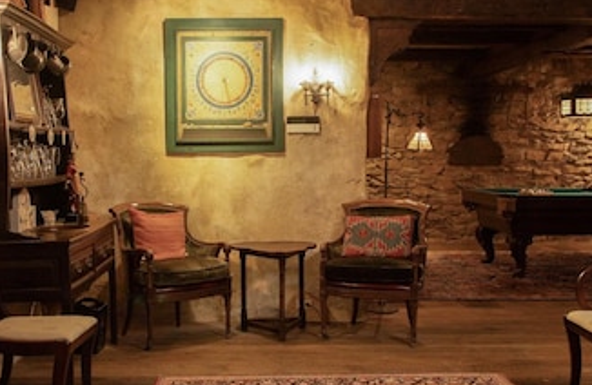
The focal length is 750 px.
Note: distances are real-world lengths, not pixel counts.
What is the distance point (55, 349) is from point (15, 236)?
0.90 meters

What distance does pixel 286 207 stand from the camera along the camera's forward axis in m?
6.13

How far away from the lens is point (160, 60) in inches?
235

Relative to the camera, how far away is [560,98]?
1095 centimetres

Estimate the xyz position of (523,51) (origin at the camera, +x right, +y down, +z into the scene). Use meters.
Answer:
(2.72, -1.69, 9.02)

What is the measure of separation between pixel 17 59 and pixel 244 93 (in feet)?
7.02

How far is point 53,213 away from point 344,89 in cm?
257

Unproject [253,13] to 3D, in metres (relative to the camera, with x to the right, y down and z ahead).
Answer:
(-0.35, -1.46, 6.02)

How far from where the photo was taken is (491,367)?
482 cm

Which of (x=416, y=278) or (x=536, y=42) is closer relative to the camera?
(x=416, y=278)

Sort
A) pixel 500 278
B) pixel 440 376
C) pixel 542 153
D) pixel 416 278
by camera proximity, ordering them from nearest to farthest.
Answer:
1. pixel 440 376
2. pixel 416 278
3. pixel 500 278
4. pixel 542 153

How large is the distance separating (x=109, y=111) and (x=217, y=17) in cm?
116

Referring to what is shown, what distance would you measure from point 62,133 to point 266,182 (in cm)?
170

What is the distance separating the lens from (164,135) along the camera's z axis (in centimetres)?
602

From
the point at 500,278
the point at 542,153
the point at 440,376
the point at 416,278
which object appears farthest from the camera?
the point at 542,153

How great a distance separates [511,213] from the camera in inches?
311

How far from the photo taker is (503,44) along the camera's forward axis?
32.1 ft

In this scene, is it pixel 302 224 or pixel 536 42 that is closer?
pixel 302 224

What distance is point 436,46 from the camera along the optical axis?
9446 millimetres

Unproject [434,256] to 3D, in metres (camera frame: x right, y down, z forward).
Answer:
(1.81, 0.84, 9.93)

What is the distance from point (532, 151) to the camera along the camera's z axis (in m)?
11.1

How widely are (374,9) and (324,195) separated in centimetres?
158
